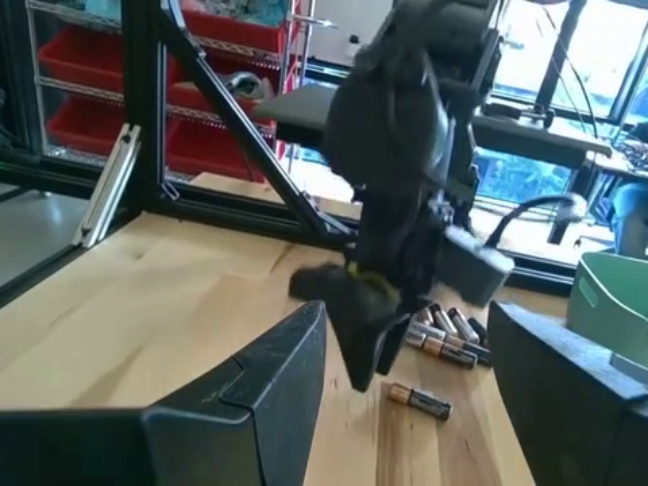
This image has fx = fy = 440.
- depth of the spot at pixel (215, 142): 2.29 m
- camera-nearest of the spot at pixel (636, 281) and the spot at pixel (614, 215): the spot at pixel (636, 281)
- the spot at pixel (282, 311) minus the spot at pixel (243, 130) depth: -0.09 m
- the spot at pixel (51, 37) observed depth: 2.23 m
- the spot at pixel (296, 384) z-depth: 0.08 m
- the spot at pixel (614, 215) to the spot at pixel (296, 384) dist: 2.78 m
